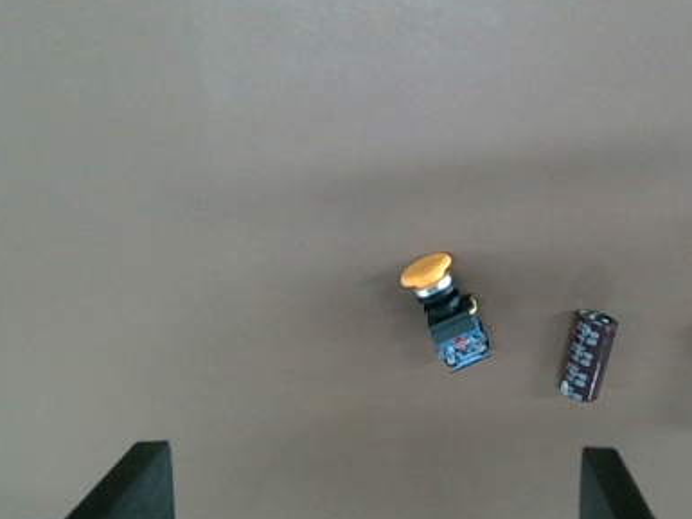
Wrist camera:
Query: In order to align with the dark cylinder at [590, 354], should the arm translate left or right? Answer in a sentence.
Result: The side of the gripper that the dark cylinder at [590, 354] is on is the right.
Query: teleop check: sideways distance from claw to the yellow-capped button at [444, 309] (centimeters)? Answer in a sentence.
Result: Relative to the jaws, the side-to-side position of the yellow-capped button at [444, 309] is 2.5 cm right.
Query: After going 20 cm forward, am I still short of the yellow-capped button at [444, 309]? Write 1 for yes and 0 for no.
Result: 1
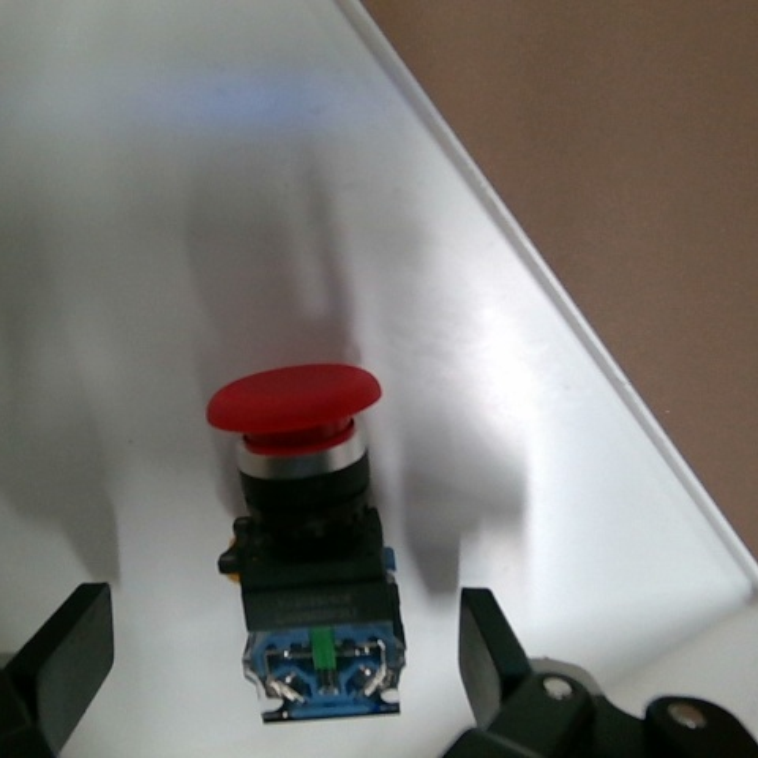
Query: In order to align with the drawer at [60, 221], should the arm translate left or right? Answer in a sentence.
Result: The side of the gripper that the drawer at [60, 221] is on is the left.
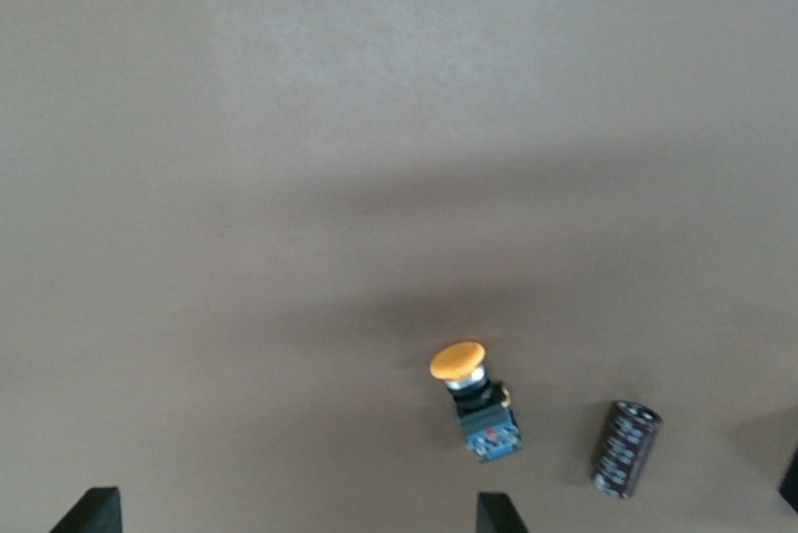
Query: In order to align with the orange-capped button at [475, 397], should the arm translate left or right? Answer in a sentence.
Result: The side of the gripper that the orange-capped button at [475, 397] is on is the right.
